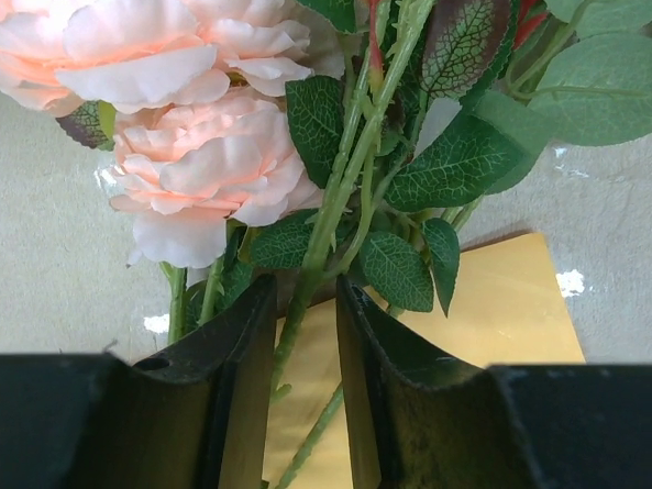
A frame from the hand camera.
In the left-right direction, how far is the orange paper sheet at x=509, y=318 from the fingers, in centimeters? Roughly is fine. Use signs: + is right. +8
